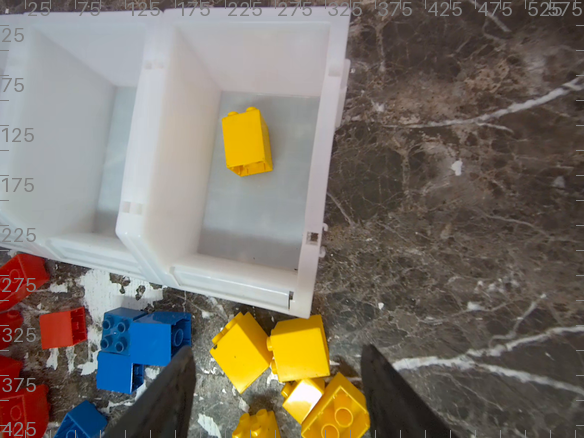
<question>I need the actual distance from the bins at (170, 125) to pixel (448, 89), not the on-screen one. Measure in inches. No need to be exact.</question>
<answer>Estimated: 8 inches.</answer>
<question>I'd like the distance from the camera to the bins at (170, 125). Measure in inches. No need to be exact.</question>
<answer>It's 6 inches away.</answer>
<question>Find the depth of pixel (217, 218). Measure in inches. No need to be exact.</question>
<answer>I'd estimate 9 inches.</answer>
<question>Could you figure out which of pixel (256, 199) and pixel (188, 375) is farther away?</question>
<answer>Pixel (256, 199) is further.</answer>
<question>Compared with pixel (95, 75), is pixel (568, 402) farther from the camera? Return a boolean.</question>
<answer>false</answer>
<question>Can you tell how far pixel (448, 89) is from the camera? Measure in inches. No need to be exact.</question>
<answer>The camera is 8 inches from pixel (448, 89).</answer>
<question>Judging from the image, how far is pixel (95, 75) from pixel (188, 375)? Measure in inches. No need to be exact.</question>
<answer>Around 11 inches, point to point.</answer>
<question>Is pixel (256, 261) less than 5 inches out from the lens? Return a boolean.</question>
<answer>false</answer>
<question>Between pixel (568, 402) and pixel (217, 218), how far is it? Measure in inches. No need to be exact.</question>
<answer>Estimated: 12 inches.</answer>
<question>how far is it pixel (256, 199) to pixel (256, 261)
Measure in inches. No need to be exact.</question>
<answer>About 2 inches apart.</answer>
